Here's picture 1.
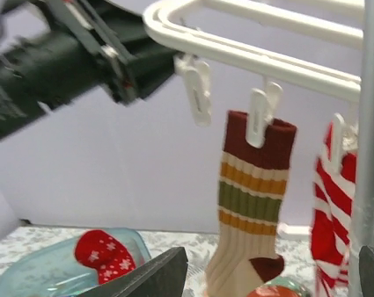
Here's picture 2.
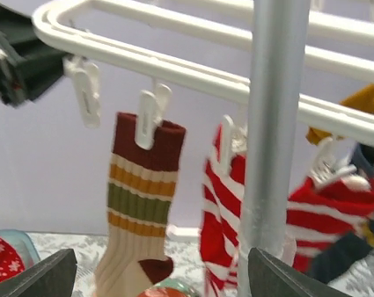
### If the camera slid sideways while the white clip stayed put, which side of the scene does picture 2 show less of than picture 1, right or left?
left

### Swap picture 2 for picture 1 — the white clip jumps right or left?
right

